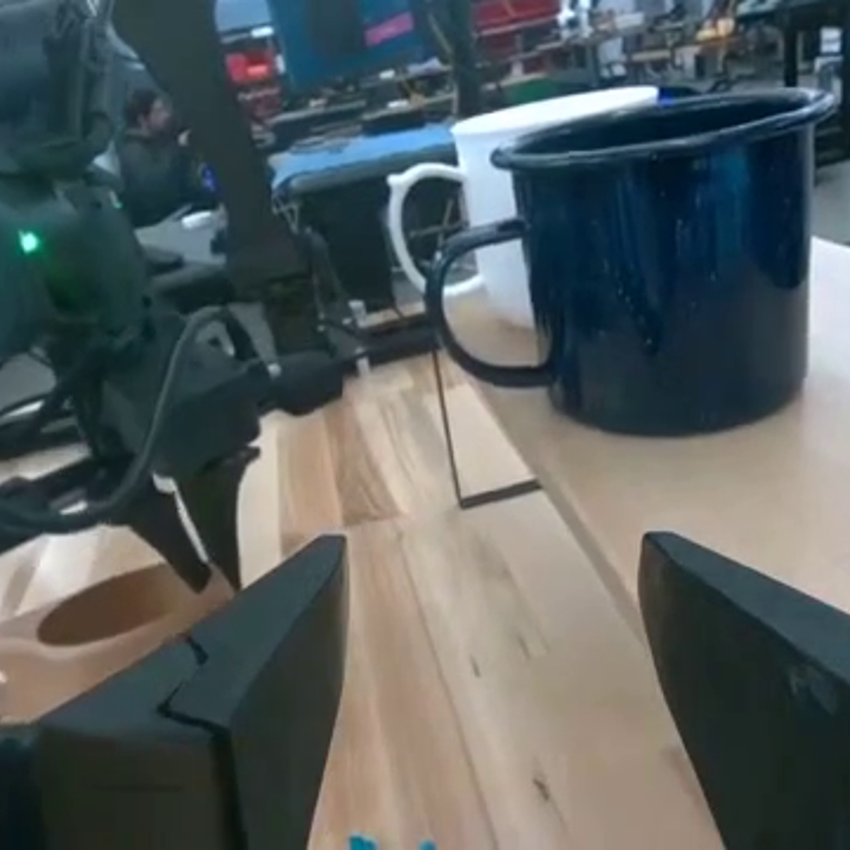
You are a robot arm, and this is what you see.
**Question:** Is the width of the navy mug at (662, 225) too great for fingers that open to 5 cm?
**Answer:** Yes.

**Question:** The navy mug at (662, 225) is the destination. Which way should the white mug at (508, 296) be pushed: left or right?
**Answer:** Right.

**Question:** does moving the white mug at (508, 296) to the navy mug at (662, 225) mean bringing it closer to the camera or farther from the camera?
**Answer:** Closer.

